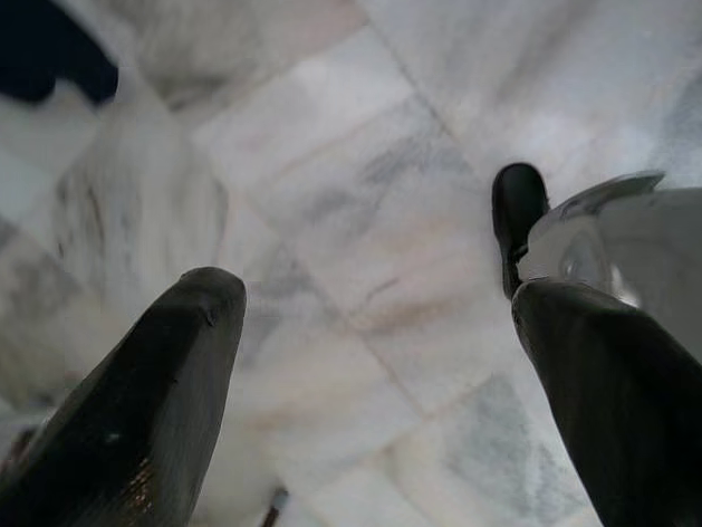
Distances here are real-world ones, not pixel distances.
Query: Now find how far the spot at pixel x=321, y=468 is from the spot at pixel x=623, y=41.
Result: Straight line: 75.2 centimetres.
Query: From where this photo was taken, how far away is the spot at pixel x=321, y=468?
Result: About 75.2 centimetres from the camera.
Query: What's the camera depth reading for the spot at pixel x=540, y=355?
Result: Estimated at 9.2 centimetres.
